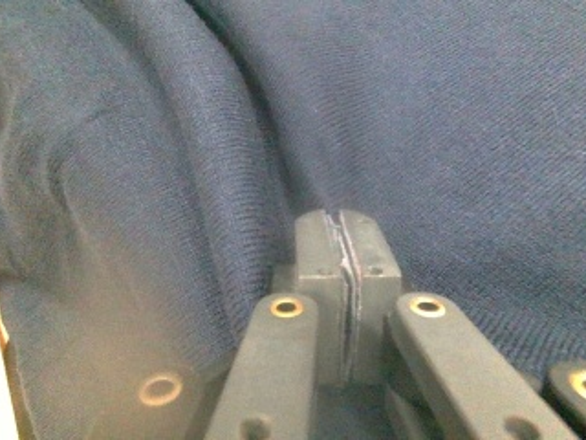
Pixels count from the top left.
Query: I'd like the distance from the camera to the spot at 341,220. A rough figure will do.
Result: Roughly 4 inches from the viewpoint.
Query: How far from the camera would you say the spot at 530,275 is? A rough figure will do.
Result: Its depth is about 4 inches.
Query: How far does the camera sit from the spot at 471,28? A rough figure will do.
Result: The camera is 5 inches from the spot at 471,28.
